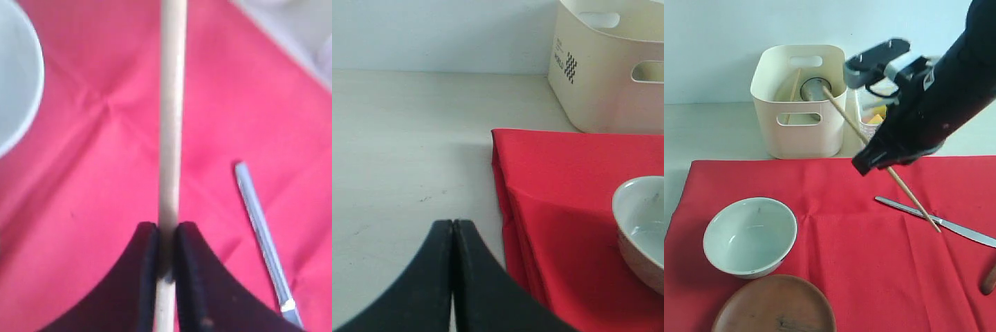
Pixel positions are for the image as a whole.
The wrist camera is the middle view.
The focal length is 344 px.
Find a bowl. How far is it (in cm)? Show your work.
Position in the image: (649, 232)
Endpoints: (644, 176), (644, 282)
Size in the image = 282 - 176 = 106 px
Actual size ~ 8.9 cm
Depth = focal length * actual size / size in the image = 344 * 8.9 / 106 = 28.9 cm
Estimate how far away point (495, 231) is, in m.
0.330
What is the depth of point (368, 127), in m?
0.478
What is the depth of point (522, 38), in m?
0.606
